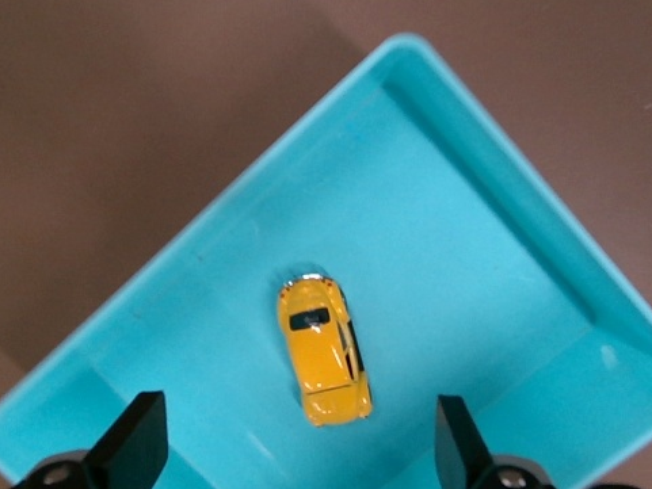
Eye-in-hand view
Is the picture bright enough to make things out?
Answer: Yes, it's well lit.
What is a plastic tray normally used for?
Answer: Holding or carrying things.
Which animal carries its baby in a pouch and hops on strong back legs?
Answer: A kangaroo.
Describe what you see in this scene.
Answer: A yellow toy car sits inside a light blue plastic tray, which rests on a brown surface. The tray is turned at an angle and runs out of the frame. Two black gripper fingers show at the bottom edge.
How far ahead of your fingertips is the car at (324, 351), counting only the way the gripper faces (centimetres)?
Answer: 16.8 cm
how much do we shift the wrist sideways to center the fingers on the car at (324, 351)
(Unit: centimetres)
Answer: 0.3 cm to the right
